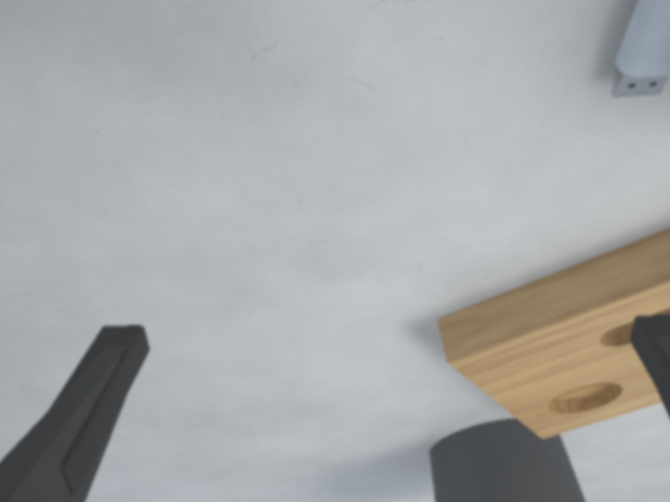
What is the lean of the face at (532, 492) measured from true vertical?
~3°.

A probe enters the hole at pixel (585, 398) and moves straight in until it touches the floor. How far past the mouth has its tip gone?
~0.8 centimetres.

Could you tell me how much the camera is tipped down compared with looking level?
~37°.

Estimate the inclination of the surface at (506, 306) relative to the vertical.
~0°.

